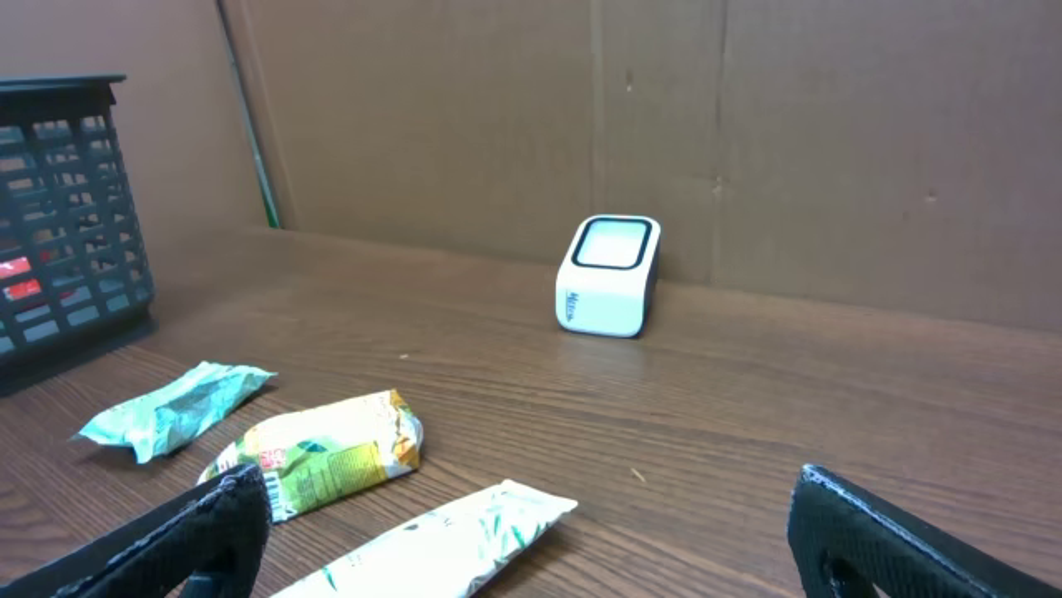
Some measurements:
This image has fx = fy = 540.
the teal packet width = 0.048 m
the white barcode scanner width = 0.095 m
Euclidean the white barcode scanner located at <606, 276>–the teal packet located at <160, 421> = 0.393 m
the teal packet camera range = 0.409 m
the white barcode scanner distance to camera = 0.522 m
